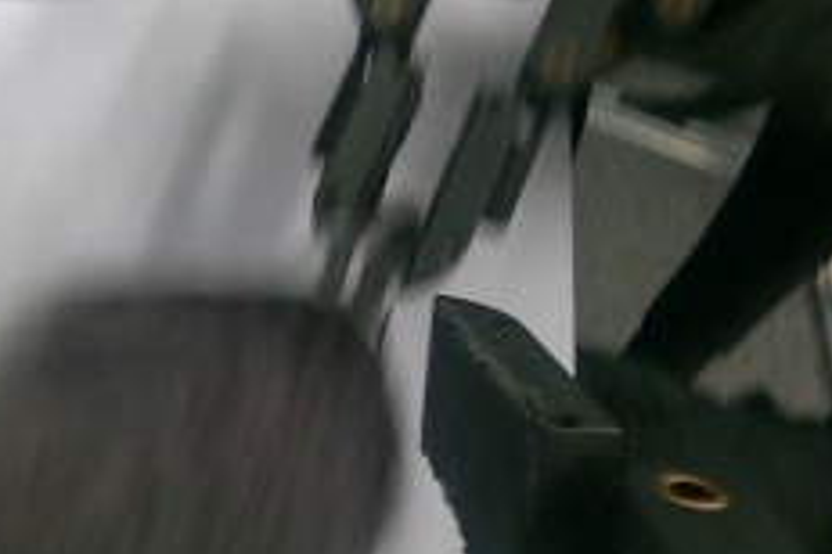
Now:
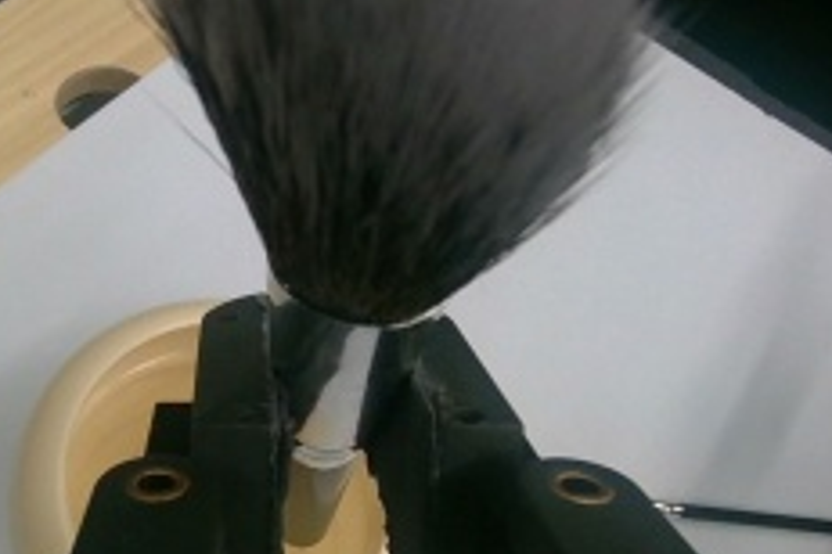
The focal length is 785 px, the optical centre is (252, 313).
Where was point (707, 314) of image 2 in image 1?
out of view
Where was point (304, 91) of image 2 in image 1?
moved
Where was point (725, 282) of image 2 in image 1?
out of view
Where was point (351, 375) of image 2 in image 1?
out of view
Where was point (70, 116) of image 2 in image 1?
out of view
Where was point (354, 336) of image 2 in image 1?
out of view
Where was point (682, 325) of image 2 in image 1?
out of view
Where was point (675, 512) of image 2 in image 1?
out of view
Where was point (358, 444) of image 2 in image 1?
out of view
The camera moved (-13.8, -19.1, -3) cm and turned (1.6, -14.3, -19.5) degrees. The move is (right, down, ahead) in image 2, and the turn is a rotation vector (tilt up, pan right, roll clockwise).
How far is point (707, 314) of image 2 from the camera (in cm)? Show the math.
Same point in image 1: out of view, so can't triangulate
Depth ≈ 35.4 cm
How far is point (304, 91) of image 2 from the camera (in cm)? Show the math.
Same point in image 1: it moved, so can't triangulate
Depth ≈ 6.4 cm
